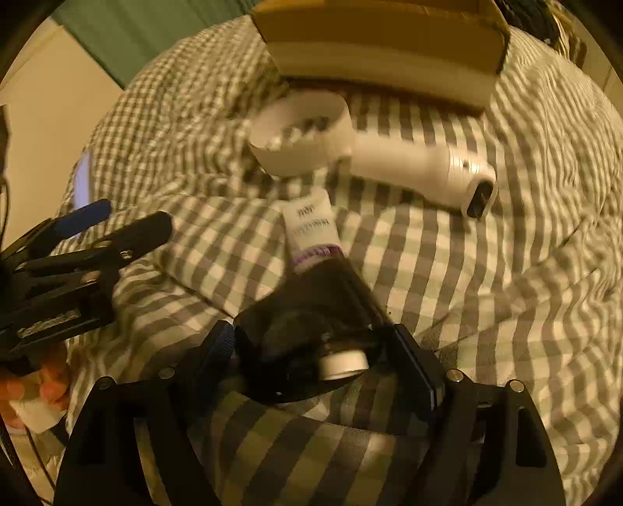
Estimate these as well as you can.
Looking at this photo, what's the depth of point (198, 218), in inches? 6.5 in
What's nearer the camera in this picture, point (251, 334) or point (168, 313)? point (251, 334)
I want to know how far point (411, 367) is from the camera. Give it in inches. 3.0 in
